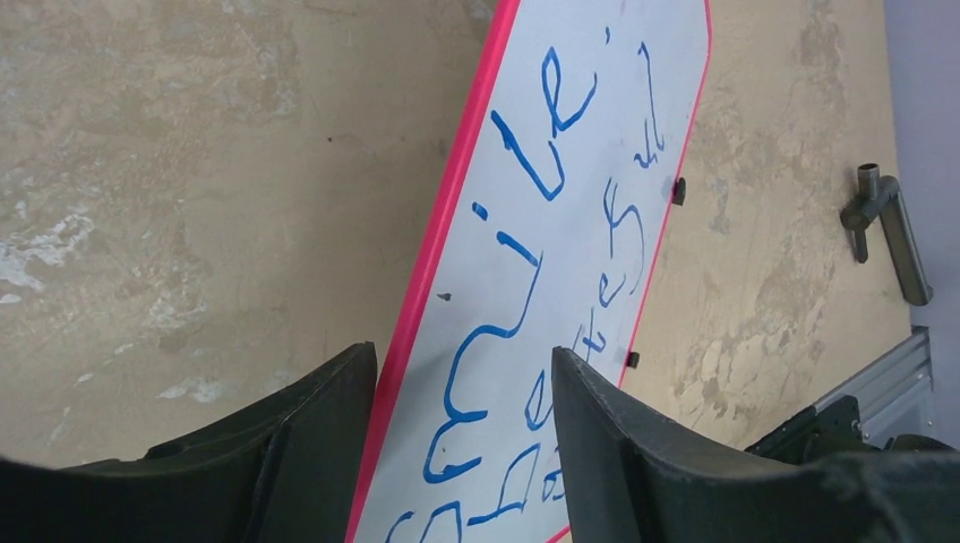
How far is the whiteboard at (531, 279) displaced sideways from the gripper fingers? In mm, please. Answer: Right by 27 mm.
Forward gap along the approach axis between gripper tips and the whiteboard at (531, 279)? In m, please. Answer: Around 0.059 m.
